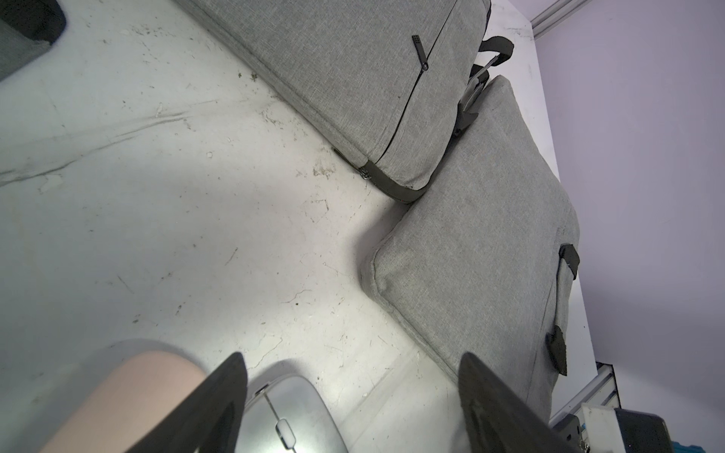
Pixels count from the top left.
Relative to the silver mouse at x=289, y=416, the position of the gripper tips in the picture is higher.
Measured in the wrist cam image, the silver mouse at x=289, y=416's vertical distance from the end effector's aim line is 3.5 inches down.
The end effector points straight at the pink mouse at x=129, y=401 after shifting 4.3 inches left and 1.5 inches down.
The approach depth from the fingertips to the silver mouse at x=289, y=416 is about 1.2 inches.
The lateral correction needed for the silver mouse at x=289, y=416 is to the left.
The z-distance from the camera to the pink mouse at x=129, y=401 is 4.8 inches.
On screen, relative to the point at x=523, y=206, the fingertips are lower.
